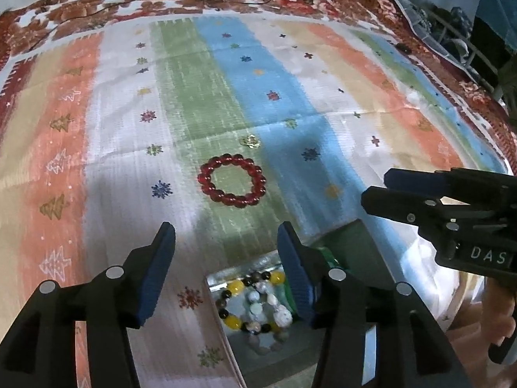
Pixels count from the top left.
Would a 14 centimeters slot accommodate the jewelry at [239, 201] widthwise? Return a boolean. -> true
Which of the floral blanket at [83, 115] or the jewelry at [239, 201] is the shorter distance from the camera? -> the jewelry
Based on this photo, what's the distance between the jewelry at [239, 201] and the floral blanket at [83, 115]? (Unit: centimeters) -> ~25.6 centimeters
